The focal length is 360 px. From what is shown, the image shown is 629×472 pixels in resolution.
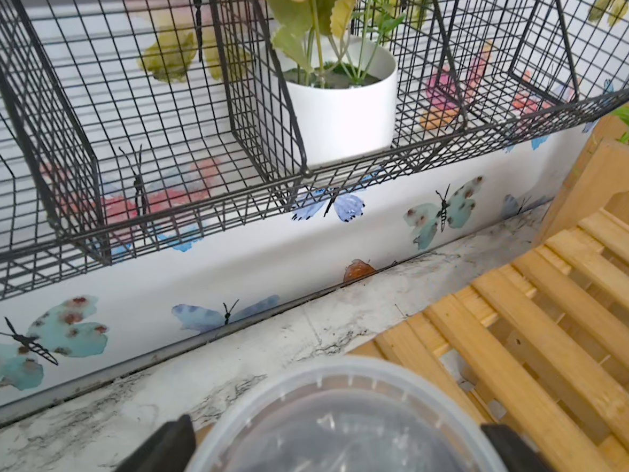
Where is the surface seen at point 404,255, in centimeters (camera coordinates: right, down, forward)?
(14.7, 2.9, 57.4)

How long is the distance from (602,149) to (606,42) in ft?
1.34

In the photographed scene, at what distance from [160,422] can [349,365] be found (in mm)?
402

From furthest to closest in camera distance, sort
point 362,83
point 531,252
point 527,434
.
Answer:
point 362,83
point 531,252
point 527,434

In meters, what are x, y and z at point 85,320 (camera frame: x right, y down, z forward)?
(-0.247, 0.086, 0.404)

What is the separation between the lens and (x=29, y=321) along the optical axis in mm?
376

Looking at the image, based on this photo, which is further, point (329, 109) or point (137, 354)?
point (137, 354)

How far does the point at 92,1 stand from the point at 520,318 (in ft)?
1.00

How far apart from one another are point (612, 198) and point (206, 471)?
26.8cm

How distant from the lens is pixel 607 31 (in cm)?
49.1

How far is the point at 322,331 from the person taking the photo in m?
0.48

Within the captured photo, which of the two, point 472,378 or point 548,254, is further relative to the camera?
point 548,254

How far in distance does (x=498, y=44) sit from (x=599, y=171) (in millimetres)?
216

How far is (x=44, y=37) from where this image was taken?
0.24 m

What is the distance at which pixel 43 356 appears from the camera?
407 millimetres

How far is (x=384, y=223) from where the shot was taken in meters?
0.52

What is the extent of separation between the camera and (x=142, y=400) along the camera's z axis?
0.42 m

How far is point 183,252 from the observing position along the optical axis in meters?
0.41

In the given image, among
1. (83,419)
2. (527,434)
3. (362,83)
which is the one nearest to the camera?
(527,434)

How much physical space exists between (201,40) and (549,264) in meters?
0.28

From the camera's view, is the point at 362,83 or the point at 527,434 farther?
the point at 362,83

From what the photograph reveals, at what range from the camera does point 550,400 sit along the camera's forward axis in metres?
0.14

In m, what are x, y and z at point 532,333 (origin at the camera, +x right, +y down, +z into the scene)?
(0.103, 0.043, 0.164)
